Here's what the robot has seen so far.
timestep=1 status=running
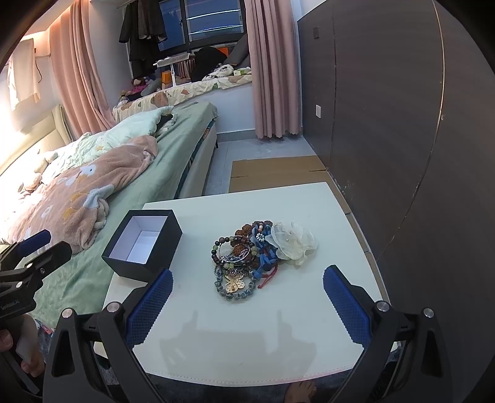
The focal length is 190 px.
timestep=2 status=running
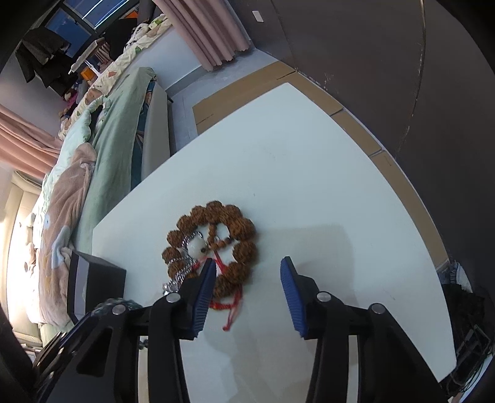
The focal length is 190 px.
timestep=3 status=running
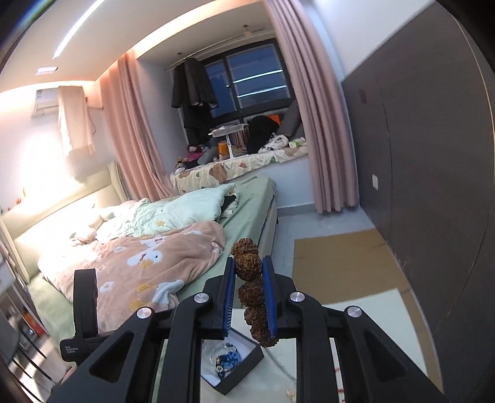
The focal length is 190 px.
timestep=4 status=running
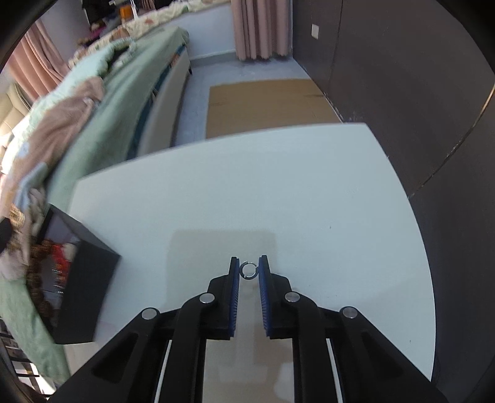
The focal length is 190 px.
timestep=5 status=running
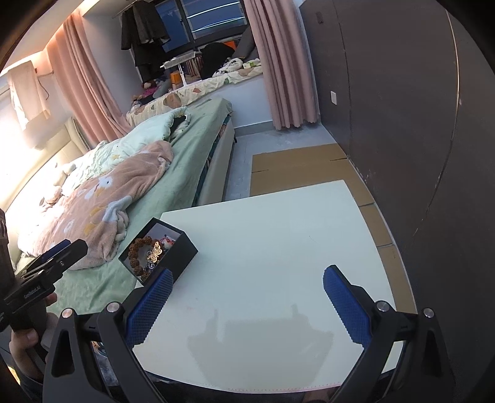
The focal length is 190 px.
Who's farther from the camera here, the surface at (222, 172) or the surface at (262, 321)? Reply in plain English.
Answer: Comparing the surface at (222, 172) with the surface at (262, 321), the object at greater depth is the surface at (222, 172).
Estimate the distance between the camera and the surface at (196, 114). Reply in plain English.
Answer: From the viewpoint of this photo, the surface at (196, 114) is 116 centimeters away.
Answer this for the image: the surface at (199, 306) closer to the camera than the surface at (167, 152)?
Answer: yes
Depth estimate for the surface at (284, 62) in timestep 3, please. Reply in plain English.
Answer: Measured from the camera, the surface at (284, 62) in timestep 3 is 205 centimeters away.
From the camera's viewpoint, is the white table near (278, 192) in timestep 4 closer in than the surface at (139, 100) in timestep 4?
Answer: yes
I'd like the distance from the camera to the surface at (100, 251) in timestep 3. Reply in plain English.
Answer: The surface at (100, 251) in timestep 3 lies at roughly 92 centimeters from the camera.
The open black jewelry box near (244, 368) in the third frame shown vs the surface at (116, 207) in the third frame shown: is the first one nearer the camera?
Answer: yes
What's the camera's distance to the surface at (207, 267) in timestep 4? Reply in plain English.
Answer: The camera depth at the surface at (207, 267) in timestep 4 is 16 centimeters.
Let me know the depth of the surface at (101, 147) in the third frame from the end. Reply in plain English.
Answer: The surface at (101, 147) in the third frame from the end is at a depth of 189 centimeters.
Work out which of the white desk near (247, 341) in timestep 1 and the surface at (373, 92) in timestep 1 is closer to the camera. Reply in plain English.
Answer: Between the white desk near (247, 341) in timestep 1 and the surface at (373, 92) in timestep 1, the one that comes first in depth is the white desk near (247, 341) in timestep 1.
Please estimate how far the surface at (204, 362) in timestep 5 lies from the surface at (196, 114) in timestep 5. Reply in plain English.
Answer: From the surface at (204, 362) in timestep 5 to the surface at (196, 114) in timestep 5 it is 134 centimeters.
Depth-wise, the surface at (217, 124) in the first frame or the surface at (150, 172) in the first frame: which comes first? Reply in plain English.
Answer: From the camera's viewpoint, the closer of the surface at (217, 124) in the first frame and the surface at (150, 172) in the first frame is the surface at (150, 172) in the first frame.
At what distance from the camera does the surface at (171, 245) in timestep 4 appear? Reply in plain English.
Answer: From where the picture was taken, the surface at (171, 245) in timestep 4 is about 17 centimeters away.
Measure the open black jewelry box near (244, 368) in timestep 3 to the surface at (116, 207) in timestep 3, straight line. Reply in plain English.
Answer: The open black jewelry box near (244, 368) in timestep 3 and the surface at (116, 207) in timestep 3 are 191 centimeters apart.
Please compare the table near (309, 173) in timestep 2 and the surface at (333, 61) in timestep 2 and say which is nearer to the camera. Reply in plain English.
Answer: The nearer to the camera, of the table near (309, 173) in timestep 2 and the surface at (333, 61) in timestep 2, is the table near (309, 173) in timestep 2.
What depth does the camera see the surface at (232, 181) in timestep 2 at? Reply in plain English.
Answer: The surface at (232, 181) in timestep 2 lies at roughly 19 centimeters from the camera.
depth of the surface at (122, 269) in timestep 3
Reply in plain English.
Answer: The depth of the surface at (122, 269) in timestep 3 is 58 centimeters.
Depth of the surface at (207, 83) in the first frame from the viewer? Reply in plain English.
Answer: The picture puts the surface at (207, 83) in the first frame at a depth of 144 centimeters.
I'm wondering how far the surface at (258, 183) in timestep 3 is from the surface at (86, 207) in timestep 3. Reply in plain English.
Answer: Between the surface at (86, 207) in timestep 3 and the surface at (258, 183) in timestep 3, the distance is 168 centimeters.
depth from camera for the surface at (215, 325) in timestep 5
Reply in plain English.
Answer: From where the picture was taken, the surface at (215, 325) in timestep 5 is about 24 centimeters away.
